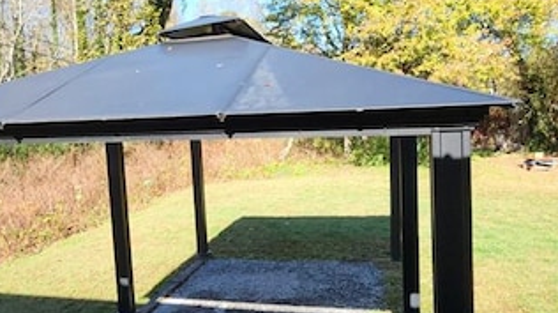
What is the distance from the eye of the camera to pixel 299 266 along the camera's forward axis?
6.37 meters

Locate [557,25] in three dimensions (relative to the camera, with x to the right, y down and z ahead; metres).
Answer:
(6.01, -2.86, 12.92)

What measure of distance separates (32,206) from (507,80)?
12.4m

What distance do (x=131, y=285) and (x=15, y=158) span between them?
7.52 metres

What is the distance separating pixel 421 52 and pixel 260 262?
25.9 feet

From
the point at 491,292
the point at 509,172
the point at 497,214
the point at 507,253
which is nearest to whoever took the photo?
the point at 491,292

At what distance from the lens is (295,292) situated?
5.42 metres

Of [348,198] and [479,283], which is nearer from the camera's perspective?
[479,283]

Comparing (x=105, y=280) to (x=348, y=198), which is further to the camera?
(x=348, y=198)

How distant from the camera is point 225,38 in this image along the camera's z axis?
3.86m

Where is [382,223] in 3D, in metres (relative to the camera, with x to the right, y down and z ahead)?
(1.50, 1.01, 8.38)

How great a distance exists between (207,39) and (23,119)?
74.5 inches

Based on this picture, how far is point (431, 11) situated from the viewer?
1224 centimetres

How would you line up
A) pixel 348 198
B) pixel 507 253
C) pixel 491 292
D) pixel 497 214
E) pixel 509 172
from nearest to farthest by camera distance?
pixel 491 292 → pixel 507 253 → pixel 497 214 → pixel 348 198 → pixel 509 172

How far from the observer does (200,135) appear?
2.13 m

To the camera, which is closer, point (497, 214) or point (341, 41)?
point (497, 214)

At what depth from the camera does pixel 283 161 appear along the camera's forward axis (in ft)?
48.2

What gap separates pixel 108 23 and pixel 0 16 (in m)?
2.84

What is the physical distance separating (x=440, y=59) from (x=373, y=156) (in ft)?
10.6

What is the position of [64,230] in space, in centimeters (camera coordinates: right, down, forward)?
(-331, 115, 802)

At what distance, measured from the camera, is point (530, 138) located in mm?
15576

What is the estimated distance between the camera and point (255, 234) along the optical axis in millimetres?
7946

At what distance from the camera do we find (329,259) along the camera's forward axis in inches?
261
